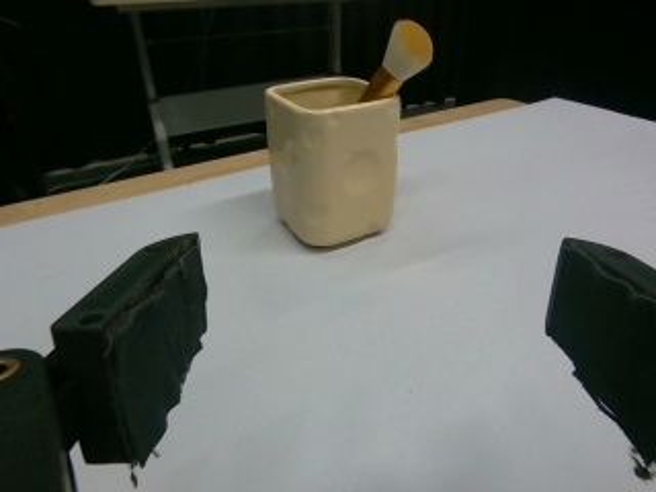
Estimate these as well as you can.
Looking through the camera, the utensil at (400,56) is about 292 millimeters away.
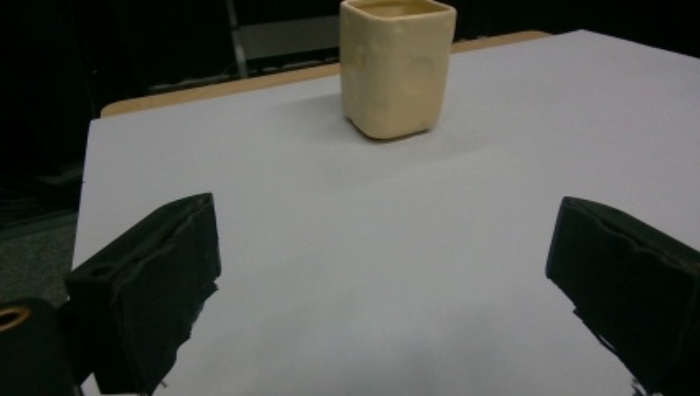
Looking through the camera, the cup at (398,66) is about 298 millimeters away.
